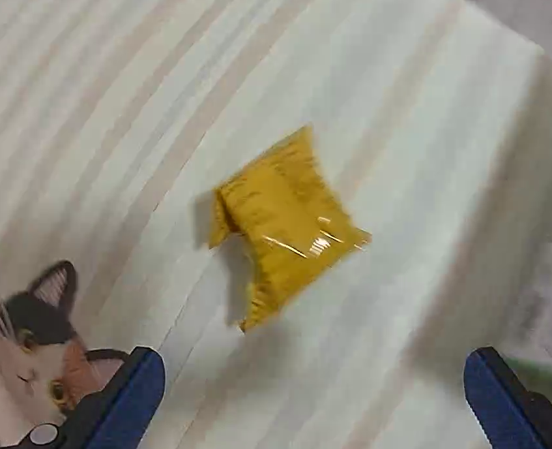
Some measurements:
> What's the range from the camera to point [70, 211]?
20.5 cm
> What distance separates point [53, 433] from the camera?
6.7 cm
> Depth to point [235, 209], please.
17.5 cm
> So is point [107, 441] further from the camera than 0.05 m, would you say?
yes
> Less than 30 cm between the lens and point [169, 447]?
yes
